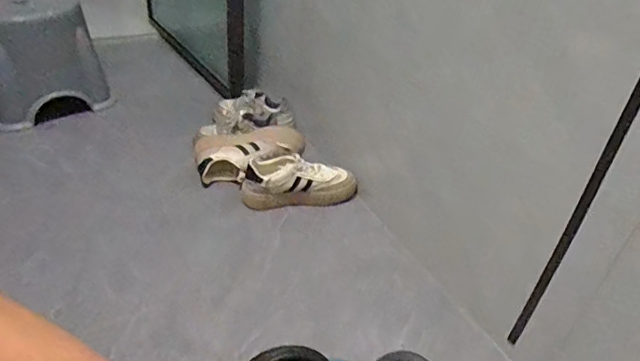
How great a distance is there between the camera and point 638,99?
53.9 centimetres

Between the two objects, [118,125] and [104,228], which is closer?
[104,228]

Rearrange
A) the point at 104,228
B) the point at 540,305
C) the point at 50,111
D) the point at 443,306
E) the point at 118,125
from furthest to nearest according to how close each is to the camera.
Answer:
1. the point at 118,125
2. the point at 50,111
3. the point at 104,228
4. the point at 443,306
5. the point at 540,305

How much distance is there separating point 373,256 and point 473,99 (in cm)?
35.1

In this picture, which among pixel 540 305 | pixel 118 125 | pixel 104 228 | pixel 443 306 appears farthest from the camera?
pixel 118 125

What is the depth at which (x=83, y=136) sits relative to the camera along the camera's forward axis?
133.2 cm

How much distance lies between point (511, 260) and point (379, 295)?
237 mm

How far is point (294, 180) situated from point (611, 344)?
612 mm

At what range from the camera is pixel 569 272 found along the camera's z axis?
26.37 inches

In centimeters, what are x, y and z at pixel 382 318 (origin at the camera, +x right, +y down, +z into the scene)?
(10.7, 23.5, 83.8)

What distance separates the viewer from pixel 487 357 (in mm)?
786

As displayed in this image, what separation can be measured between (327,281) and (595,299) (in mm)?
428

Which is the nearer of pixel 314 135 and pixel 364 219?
pixel 364 219

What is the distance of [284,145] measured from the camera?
3.546 feet

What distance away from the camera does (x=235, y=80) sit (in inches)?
51.57

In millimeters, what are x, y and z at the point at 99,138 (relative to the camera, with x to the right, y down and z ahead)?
(-618, -116, 1370)

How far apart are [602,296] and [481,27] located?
41.4 centimetres

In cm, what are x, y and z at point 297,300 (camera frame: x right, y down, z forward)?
(-4.0, 20.8, 85.3)

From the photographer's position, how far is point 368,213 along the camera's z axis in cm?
105.4

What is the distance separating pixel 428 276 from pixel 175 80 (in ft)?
3.17

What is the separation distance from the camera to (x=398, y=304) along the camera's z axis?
86.0cm

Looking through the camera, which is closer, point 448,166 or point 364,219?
point 448,166

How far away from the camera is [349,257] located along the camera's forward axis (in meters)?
0.94
